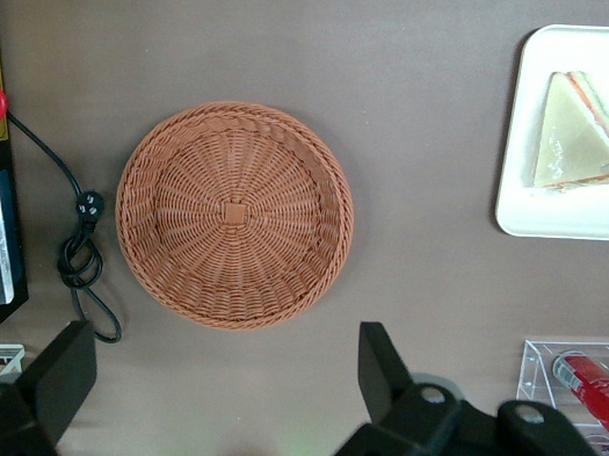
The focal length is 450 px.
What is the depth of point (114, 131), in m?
0.59
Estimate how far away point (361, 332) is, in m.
0.14
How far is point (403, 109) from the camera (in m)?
0.57
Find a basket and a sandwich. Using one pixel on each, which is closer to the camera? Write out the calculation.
Basket: pixel (236, 211), depth ≈ 58.7 cm
Sandwich: pixel (584, 147), depth ≈ 50.3 cm
Depths: 50.3 < 58.7
Closer: sandwich
